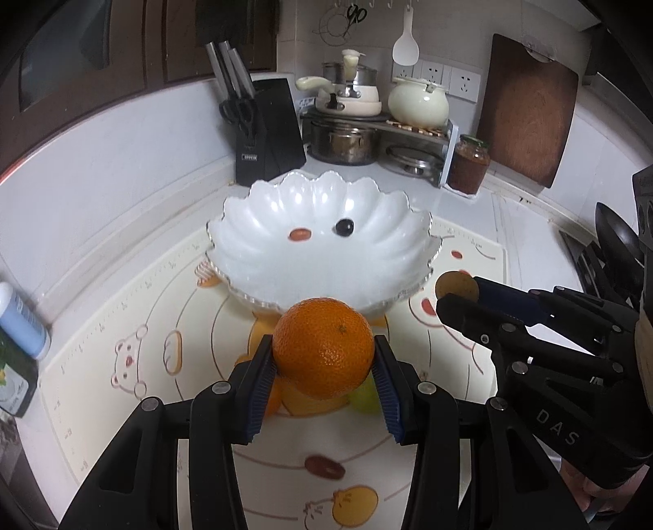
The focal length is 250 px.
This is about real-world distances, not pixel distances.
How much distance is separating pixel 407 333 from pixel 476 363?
0.09 metres

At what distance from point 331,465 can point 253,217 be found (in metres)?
0.33

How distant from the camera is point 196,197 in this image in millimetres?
455

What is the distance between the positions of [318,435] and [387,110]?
749 mm

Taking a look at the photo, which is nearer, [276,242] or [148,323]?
[148,323]

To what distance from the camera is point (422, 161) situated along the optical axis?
533 mm

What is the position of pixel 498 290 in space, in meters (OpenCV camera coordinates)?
(0.105, 0.008, 0.125)

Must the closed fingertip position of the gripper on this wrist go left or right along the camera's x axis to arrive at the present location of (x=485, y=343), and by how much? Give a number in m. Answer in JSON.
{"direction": "right", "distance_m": 0.077}

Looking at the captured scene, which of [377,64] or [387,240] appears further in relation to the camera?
[377,64]

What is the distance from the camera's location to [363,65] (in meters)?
0.45

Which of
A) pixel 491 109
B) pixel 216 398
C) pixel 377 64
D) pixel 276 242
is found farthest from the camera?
pixel 377 64

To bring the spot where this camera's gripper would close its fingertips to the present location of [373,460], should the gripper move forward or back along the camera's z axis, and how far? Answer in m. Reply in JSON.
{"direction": "forward", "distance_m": 0.040}

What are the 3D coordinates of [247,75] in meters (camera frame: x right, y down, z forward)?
(-0.127, -0.338, 0.305)

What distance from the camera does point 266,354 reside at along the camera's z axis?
0.10 m

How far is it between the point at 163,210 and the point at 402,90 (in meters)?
0.59

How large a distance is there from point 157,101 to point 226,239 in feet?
1.01

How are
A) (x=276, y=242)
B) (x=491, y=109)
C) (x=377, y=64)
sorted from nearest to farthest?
(x=276, y=242) < (x=491, y=109) < (x=377, y=64)

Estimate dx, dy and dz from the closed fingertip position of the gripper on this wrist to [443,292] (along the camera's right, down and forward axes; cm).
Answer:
(7.0, -2.6, 0.4)

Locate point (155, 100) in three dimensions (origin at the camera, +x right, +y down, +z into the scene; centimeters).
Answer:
(-29.0, -30.7, 27.8)

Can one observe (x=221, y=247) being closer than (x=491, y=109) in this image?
Yes

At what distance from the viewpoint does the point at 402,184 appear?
551 mm

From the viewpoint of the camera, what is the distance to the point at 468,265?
352mm

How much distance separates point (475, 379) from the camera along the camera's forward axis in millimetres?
221

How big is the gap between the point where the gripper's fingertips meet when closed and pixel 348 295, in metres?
0.16

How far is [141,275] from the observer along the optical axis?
1.019 ft

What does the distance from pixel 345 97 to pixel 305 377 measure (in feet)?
2.04

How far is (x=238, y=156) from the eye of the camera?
1.537 ft
